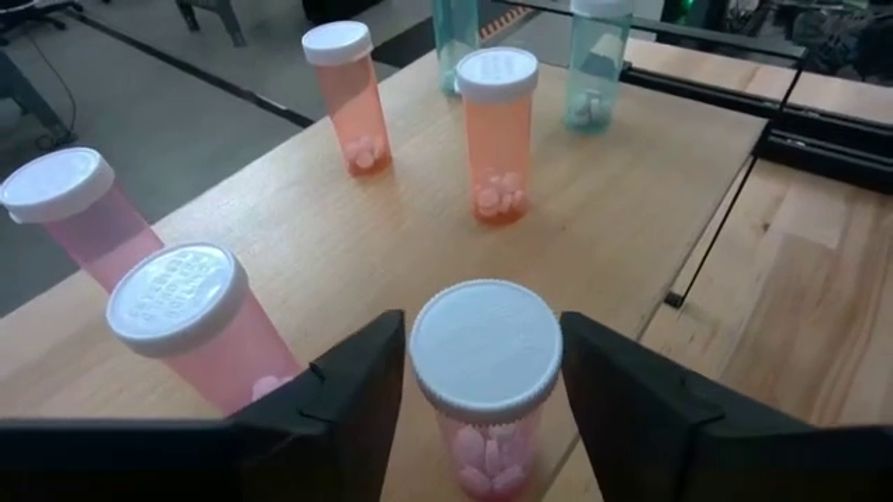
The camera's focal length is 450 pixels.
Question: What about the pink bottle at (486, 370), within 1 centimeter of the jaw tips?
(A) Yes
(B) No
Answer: (B)

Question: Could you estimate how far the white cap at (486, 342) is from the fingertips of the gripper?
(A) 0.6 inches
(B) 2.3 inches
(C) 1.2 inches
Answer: (C)

